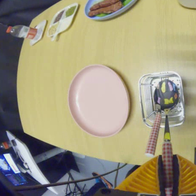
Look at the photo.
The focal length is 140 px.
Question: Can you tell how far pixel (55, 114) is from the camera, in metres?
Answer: About 0.523 m.

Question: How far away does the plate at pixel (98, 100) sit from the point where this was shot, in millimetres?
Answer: About 390 mm.

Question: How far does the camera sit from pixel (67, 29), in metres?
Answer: About 0.481 m.

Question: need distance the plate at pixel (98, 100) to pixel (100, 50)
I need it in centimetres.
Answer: About 16.4 cm.

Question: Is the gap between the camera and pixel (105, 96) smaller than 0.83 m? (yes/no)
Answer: Yes.

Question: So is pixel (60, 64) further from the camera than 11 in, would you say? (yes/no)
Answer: Yes.

